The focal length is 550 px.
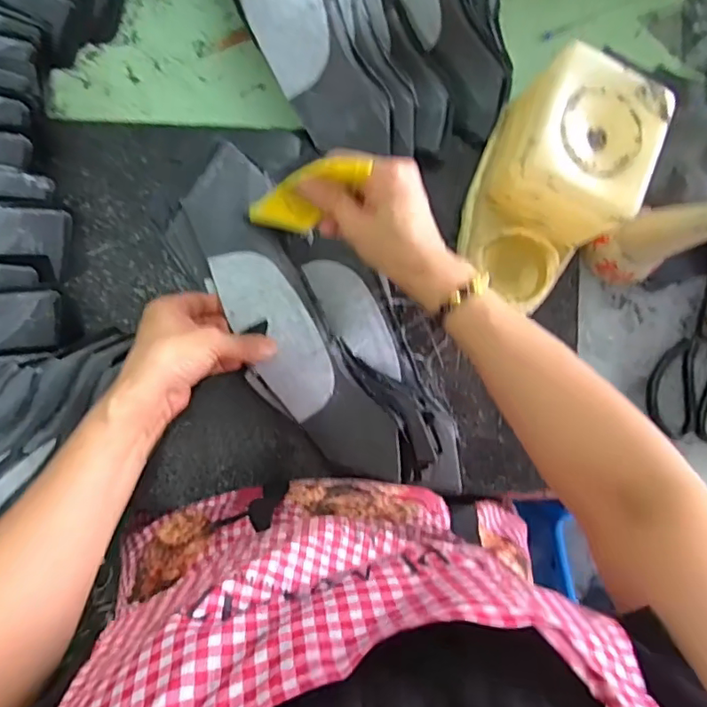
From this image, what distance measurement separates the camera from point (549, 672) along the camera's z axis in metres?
0.19

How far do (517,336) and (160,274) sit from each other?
30.7cm

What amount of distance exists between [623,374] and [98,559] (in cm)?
47.5

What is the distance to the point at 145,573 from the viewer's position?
41.4 centimetres

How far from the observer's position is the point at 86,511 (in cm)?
32.4

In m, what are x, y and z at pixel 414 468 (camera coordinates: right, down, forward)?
(0.052, 0.099, 0.472)

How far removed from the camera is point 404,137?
0.48 metres

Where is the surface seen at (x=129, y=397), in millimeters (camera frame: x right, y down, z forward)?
(-140, 28, 343)

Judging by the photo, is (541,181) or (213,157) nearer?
(541,181)

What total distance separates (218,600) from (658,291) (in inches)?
19.31

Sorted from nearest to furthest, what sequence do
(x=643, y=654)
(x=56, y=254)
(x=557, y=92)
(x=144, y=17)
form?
(x=643, y=654), (x=557, y=92), (x=56, y=254), (x=144, y=17)

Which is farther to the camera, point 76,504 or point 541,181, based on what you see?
point 541,181

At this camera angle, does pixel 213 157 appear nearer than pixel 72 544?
No

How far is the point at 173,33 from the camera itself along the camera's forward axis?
503 mm

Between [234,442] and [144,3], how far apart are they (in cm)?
40.7

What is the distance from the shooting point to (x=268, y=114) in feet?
1.71

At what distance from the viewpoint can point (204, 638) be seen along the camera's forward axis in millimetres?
208

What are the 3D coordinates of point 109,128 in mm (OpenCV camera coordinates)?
(-211, -195, 475)

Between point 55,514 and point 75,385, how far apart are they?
15.0cm

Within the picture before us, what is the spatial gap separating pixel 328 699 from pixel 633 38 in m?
0.63

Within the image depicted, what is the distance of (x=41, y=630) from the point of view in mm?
298

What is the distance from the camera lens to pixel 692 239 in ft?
1.37

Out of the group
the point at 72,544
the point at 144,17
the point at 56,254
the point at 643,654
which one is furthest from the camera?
the point at 144,17
